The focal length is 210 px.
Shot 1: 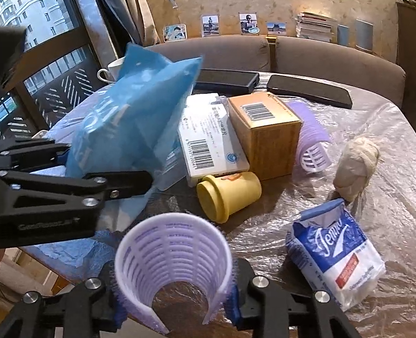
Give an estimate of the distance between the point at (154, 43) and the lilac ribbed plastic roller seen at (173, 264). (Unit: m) 1.635 m.
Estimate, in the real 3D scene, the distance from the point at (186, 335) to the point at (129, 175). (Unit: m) 0.111 m.
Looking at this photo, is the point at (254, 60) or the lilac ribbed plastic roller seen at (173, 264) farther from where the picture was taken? The point at (254, 60).
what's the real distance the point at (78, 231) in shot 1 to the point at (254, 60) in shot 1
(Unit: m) 1.323 m.
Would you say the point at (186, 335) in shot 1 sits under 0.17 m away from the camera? Yes.
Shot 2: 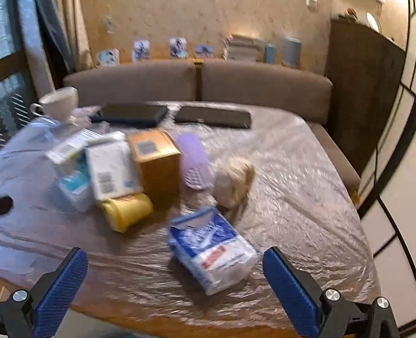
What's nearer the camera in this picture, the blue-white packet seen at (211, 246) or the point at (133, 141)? The blue-white packet seen at (211, 246).
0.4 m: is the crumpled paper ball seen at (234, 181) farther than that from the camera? No.
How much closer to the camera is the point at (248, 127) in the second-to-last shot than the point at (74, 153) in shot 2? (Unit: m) 0.087 m.
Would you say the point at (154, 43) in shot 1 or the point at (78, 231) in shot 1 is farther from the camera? The point at (154, 43) in shot 1.
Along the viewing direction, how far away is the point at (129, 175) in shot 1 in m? 0.134 m.
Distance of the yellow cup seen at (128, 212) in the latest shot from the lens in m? 0.196 m.
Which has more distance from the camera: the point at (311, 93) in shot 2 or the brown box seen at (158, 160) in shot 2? The point at (311, 93) in shot 2.
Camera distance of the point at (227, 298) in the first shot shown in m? 0.074 m.
